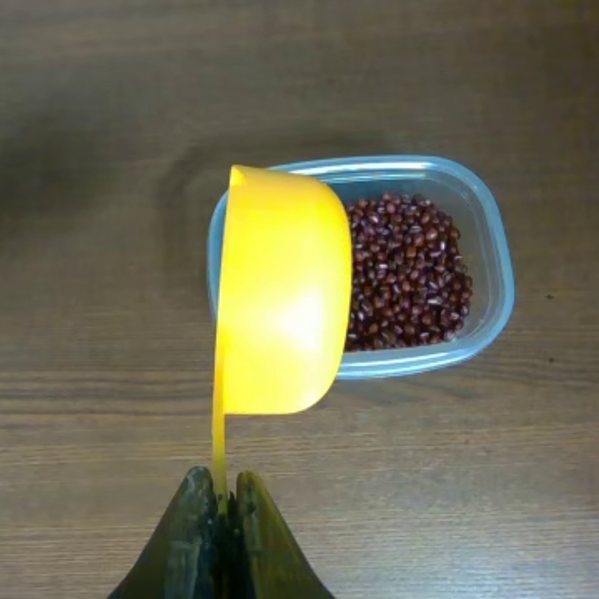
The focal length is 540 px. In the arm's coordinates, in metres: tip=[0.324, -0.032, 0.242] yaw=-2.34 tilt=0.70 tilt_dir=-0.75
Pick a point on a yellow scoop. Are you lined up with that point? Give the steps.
Yellow scoop: at (280, 292)
Spot straight below the gripper: (237, 461)
Error right in the picture ≈ 0.009 m
Error up in the picture ≈ 0.037 m
Picture right, in the arm's axes = (cos(yaw), sin(yaw)) = (cos(-2.34), sin(-2.34)) = (-0.696, -0.718)
Picture up, in the arm's axes = (-sin(yaw), cos(yaw)) = (0.718, -0.696)
Move = error right * picture right + error up * picture up = 0.009 * (-0.696, -0.718) + 0.037 * (0.718, -0.696) = (0.020, -0.032) m
Target = tip + move = (0.324, -0.032) + (0.020, -0.032) = (0.344, -0.064) m
Length of the move = sqrt(0.020^2 + (-0.032)^2) = 0.038 m
Lined up (within 0.02 m)? 0.038 >= 0.02, so no
